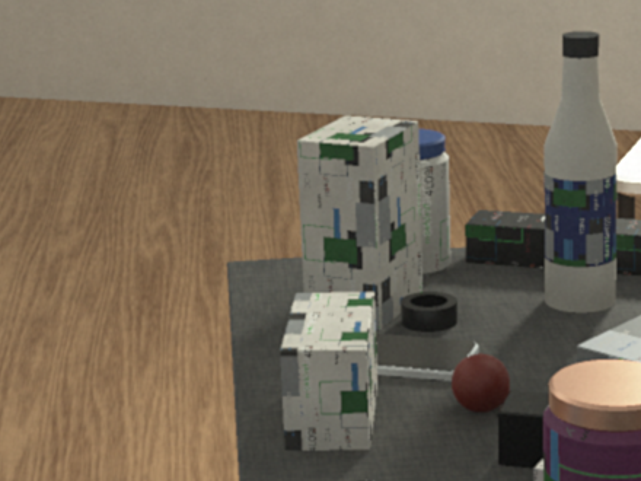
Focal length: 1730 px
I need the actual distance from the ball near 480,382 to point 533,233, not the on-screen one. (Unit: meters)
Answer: 0.3 m
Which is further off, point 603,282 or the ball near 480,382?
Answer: I'd go with point 603,282.
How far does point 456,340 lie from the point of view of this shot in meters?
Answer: Roughly 1.4 m from the viewpoint.
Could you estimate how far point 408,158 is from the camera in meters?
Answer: Roughly 1.5 m.
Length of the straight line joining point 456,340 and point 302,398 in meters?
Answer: Roughly 0.2 m.
